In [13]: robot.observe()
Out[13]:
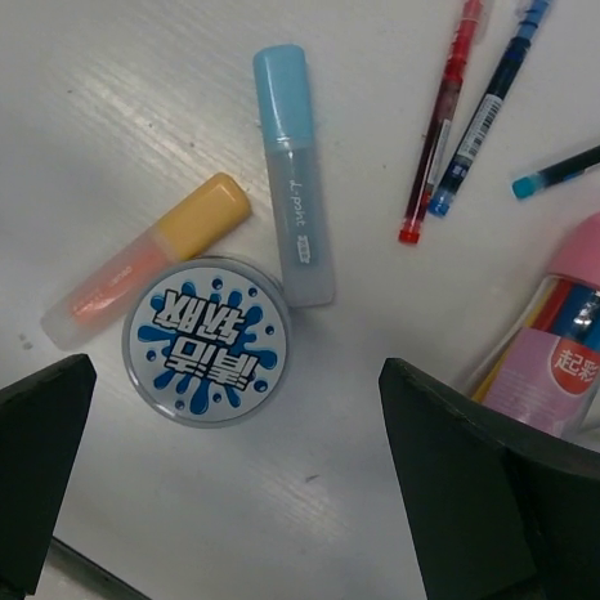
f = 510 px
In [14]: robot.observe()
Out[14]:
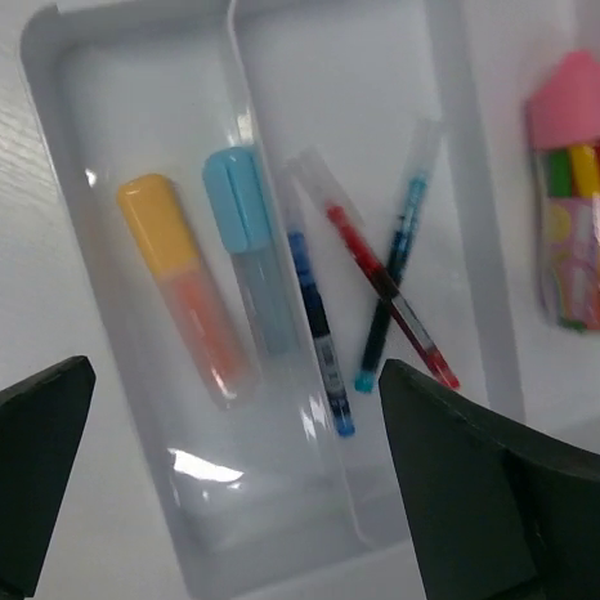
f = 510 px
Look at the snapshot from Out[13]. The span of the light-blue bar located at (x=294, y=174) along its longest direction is 116 mm.
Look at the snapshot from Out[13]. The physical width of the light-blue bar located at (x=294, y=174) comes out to 23 mm.
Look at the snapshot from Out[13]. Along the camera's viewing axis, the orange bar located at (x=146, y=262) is 238 mm out.
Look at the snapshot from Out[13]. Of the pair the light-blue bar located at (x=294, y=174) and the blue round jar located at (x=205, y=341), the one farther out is the light-blue bar.
